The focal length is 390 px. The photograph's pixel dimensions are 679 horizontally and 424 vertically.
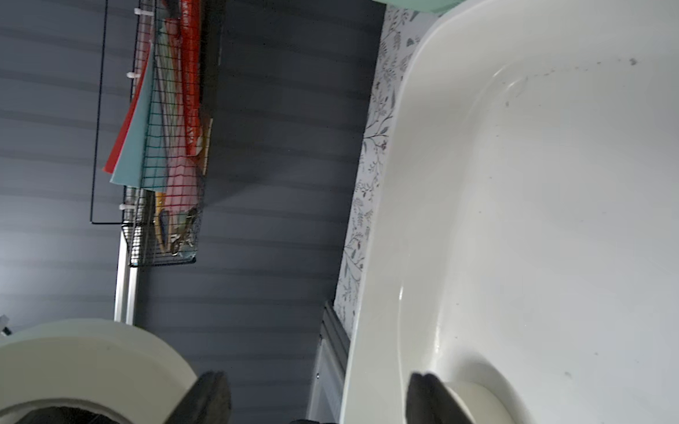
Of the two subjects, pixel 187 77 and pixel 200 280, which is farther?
pixel 200 280

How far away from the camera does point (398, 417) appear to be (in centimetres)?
43.3

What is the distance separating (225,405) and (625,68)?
0.291 meters

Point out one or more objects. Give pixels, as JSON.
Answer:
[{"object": "held roll", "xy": [22, 372]}]

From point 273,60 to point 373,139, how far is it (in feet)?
0.703

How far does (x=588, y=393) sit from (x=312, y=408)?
64.7cm

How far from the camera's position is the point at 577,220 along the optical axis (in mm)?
284

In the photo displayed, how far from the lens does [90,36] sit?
1.803 feet

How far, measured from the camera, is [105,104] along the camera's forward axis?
0.585m

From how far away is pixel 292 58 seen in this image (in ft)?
2.166

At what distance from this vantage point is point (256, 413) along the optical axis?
2.664 feet

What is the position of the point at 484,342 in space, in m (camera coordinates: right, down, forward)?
(0.129, 0.107, 0.371)

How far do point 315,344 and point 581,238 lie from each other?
0.619m

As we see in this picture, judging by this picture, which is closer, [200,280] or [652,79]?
[652,79]

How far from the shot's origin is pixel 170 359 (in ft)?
0.423

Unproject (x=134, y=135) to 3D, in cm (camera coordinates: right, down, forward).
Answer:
(-23.7, -8.3, 43.1)

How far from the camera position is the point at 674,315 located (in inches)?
8.99

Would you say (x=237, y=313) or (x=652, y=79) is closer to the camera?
(x=652, y=79)
